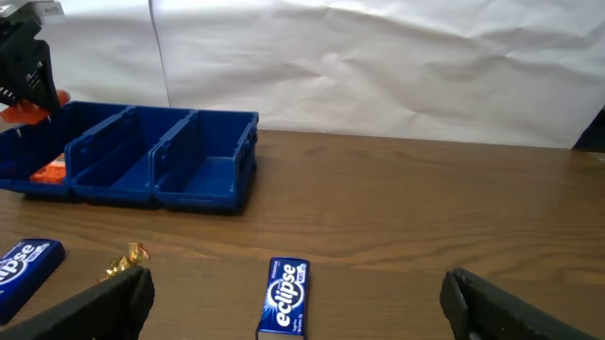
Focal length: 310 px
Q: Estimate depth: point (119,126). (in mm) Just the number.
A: 435
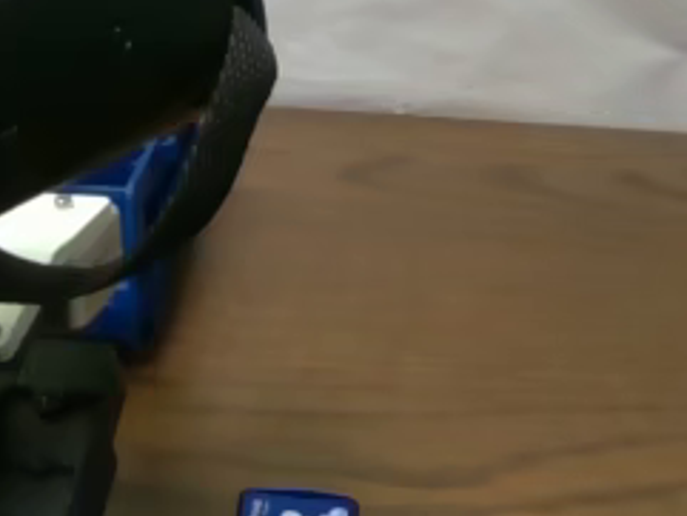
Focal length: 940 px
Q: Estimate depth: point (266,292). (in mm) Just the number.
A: 438
